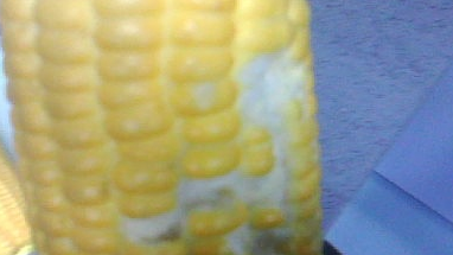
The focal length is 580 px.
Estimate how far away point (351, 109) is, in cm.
45.2
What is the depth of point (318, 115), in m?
0.45
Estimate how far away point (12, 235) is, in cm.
35.9
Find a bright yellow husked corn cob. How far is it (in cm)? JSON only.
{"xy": [153, 7], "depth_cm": 7.5}
